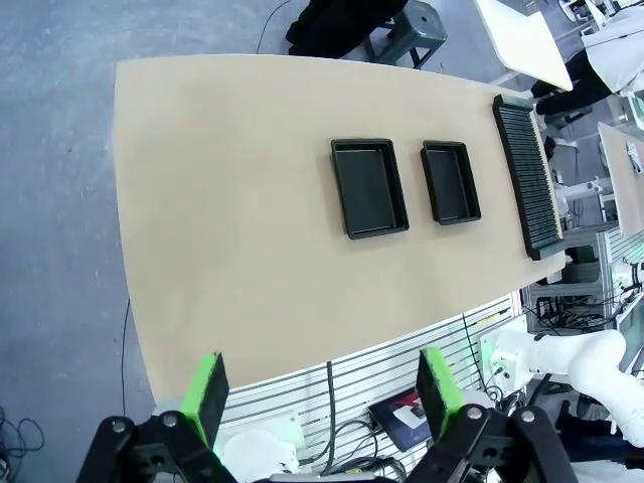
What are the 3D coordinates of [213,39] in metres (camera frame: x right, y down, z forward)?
(-0.510, -0.973, 1.464)

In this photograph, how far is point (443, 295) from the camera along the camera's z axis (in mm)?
765

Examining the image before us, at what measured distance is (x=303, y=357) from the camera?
2.027 feet

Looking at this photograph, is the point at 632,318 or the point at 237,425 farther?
the point at 632,318

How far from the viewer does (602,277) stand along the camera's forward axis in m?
1.563

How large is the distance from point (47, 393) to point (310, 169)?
135.3 cm

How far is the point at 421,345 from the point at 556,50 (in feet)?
4.785

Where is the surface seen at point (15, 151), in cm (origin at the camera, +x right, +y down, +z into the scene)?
(-125.6, -39.0, 106.5)

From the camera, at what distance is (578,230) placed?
7.256 ft

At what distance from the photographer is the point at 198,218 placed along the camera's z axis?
22.21 inches

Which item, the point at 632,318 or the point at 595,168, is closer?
the point at 632,318

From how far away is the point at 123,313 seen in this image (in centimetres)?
123.3

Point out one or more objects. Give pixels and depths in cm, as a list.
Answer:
- long black ribbed rack (525, 174): 91.8 cm

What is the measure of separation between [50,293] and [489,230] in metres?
1.504

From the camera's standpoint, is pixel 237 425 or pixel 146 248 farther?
pixel 237 425

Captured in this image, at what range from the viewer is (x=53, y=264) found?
3.694 feet

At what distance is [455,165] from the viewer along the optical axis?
818 mm

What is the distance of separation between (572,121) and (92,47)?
373.6 centimetres
